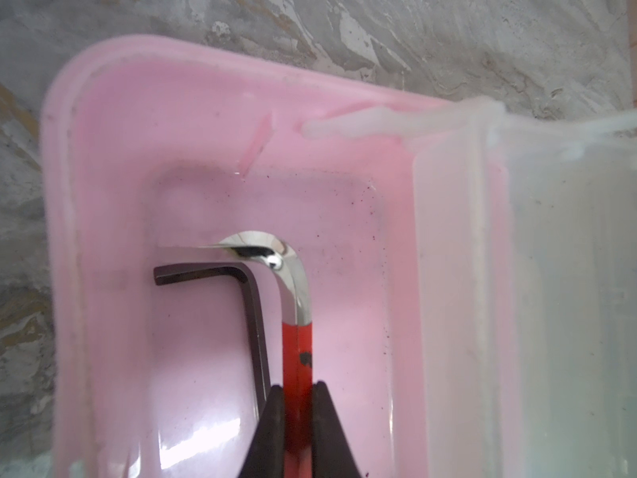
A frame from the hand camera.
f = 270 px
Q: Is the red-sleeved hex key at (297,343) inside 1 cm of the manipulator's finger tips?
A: no
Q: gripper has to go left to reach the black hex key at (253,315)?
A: yes
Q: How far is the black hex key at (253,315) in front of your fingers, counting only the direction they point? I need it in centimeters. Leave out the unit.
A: 4.5
